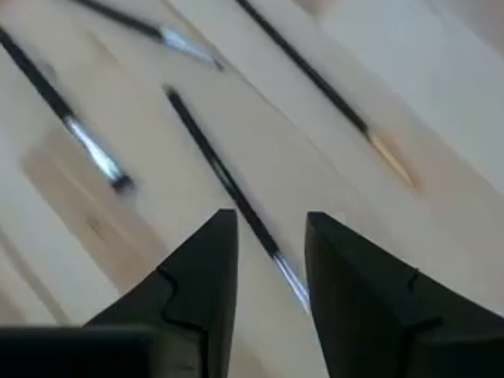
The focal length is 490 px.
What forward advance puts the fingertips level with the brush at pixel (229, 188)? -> Still 5.2 inches.
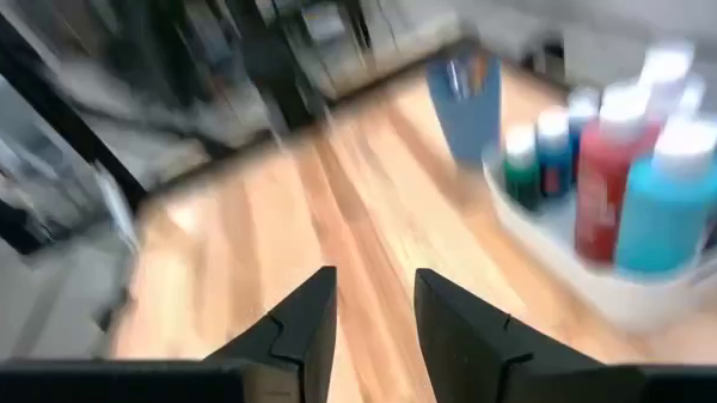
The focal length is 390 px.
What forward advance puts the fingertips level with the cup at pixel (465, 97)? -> Still 14.0 inches.
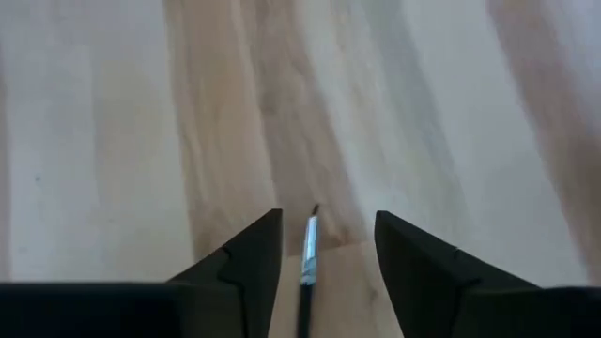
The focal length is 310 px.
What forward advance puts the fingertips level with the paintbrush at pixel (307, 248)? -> Still 1.0 inches.
